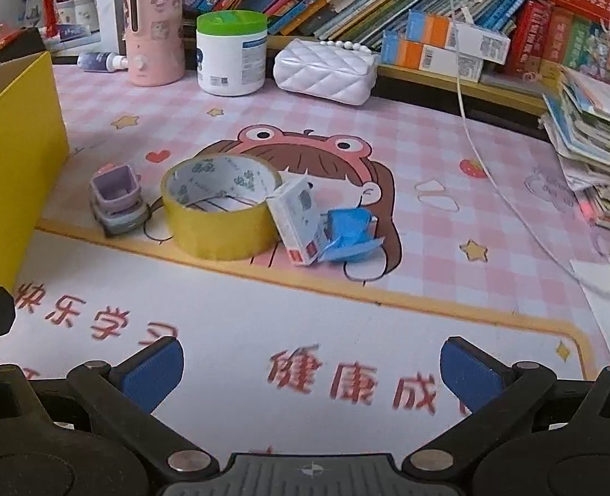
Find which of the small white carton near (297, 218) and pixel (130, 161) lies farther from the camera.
pixel (130, 161)

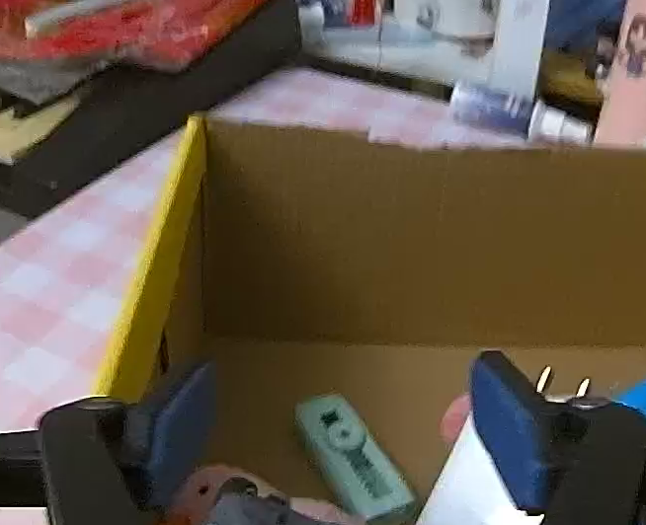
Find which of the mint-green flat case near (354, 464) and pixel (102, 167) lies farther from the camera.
pixel (102, 167)

